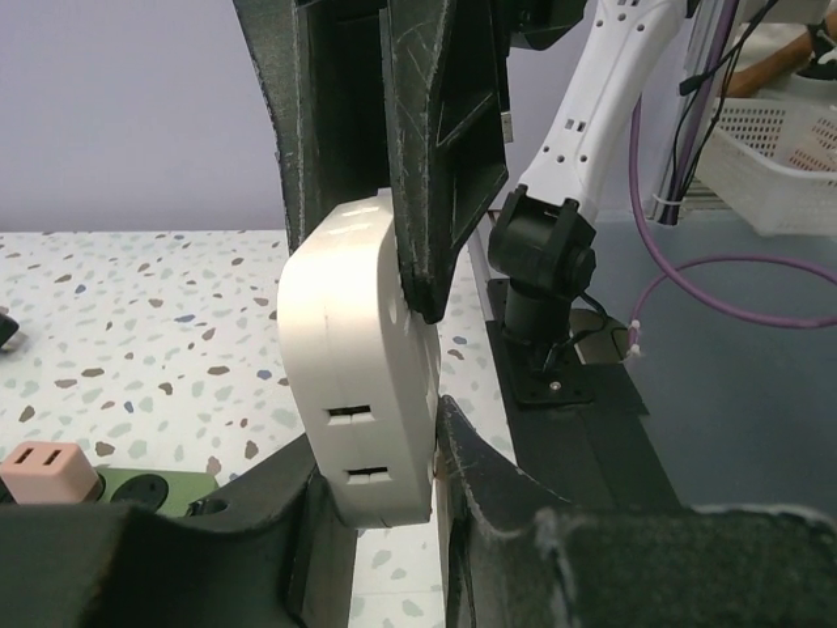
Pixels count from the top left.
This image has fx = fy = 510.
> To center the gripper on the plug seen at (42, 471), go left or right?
left
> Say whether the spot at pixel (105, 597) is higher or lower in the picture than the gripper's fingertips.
lower
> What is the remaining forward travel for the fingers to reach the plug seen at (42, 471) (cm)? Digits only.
5.4
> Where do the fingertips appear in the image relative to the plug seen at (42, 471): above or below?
above
